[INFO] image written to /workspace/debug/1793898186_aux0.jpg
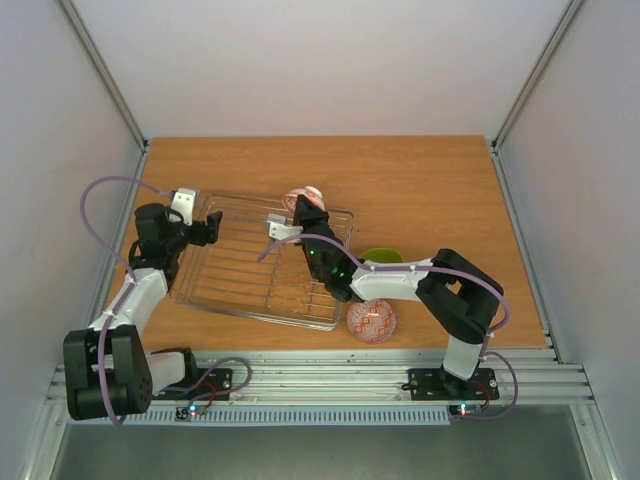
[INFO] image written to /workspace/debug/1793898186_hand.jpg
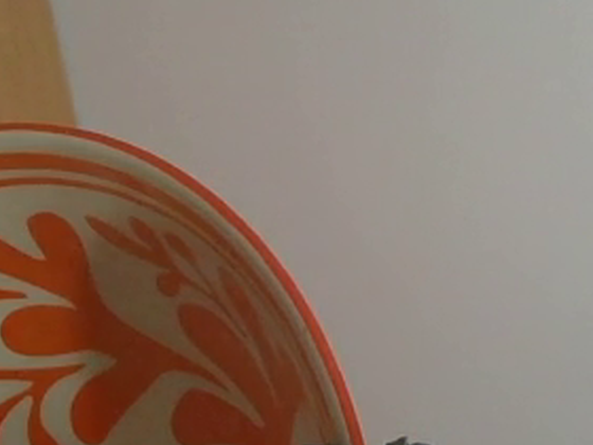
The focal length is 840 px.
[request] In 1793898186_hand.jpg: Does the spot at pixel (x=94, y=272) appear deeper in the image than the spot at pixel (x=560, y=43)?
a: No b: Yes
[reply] a
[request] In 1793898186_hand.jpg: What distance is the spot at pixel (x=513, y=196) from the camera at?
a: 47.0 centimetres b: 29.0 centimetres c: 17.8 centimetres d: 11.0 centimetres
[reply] a
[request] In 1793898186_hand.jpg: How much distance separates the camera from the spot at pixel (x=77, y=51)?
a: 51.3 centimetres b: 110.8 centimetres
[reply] a
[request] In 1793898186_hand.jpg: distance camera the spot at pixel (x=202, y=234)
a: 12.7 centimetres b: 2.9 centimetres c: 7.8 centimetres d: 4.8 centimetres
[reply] a
